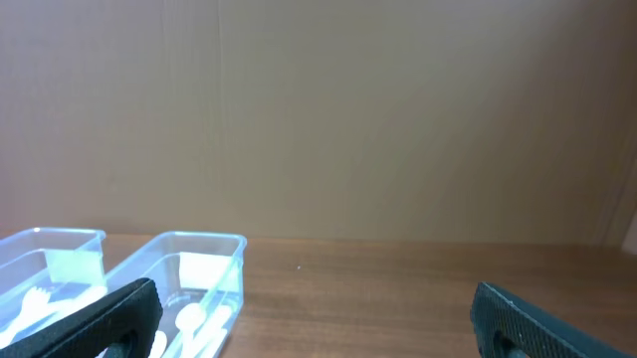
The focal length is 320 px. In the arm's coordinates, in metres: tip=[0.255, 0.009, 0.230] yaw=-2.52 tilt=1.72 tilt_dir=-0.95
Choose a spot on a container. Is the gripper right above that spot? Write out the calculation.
Container: at (191, 262)
Where the gripper would land: below the image
Offset right in the image ≈ -0.183 m
Offset up in the image ≈ 0.334 m
Image right, in the arm's axes = (cos(yaw), sin(yaw)) = (cos(-2.52), sin(-2.52)) = (-0.813, -0.582)
Image up, in the arm's axes = (-sin(yaw), cos(yaw)) = (0.582, -0.813)
Move = offset right × image right + offset up × image up = -0.183 × (-0.813, -0.582) + 0.334 × (0.582, -0.813) = (0.343, -0.165) m
Goal = tip + move = (0.255, 0.009) + (0.343, -0.165) = (0.598, -0.156) m
Length of the move = √(0.343² + (-0.165)²) = 0.381 m
Lined up (within 0.02 m)? 0.381 ≥ 0.02, so no
